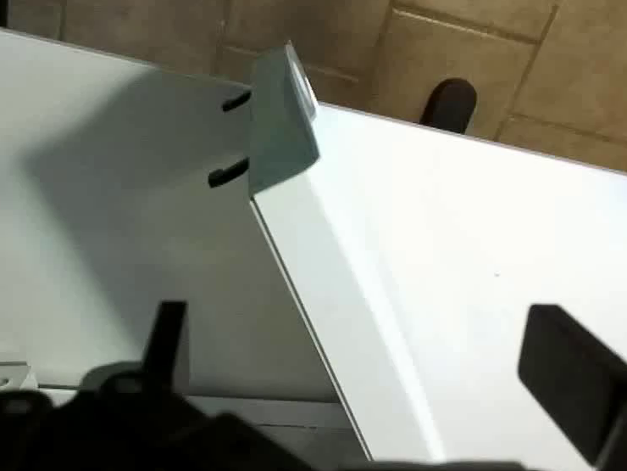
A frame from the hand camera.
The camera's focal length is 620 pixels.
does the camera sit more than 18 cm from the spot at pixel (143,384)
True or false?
false

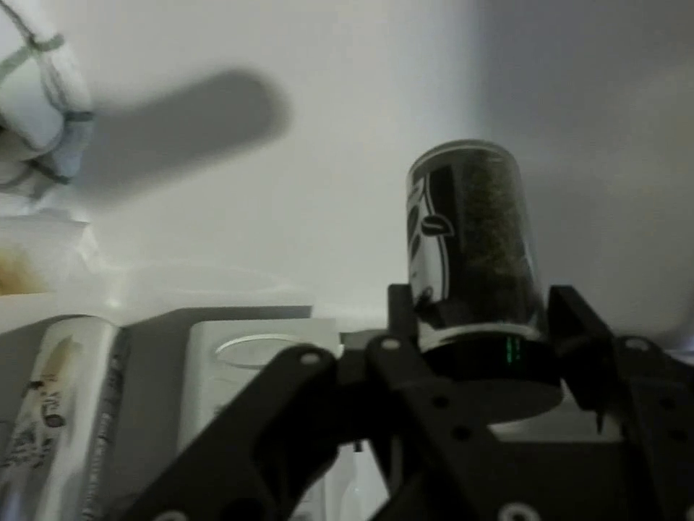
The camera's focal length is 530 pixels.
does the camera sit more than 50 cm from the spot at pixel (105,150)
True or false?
false

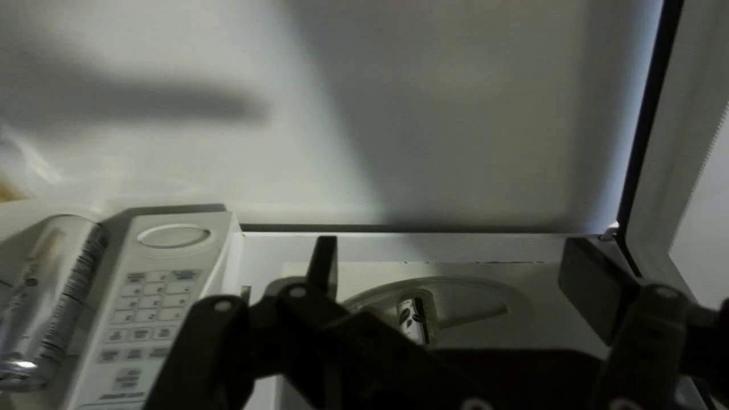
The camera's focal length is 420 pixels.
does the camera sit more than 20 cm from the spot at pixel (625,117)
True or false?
true

